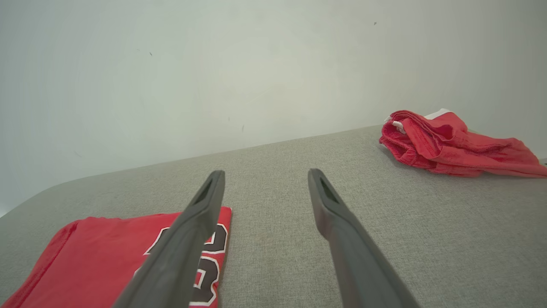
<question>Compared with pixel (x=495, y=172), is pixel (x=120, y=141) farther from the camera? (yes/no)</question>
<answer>Yes</answer>
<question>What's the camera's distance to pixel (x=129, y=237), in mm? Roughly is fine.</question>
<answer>229</answer>
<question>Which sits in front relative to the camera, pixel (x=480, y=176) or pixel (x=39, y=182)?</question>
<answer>pixel (x=480, y=176)</answer>
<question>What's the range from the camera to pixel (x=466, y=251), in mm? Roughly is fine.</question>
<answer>181</answer>
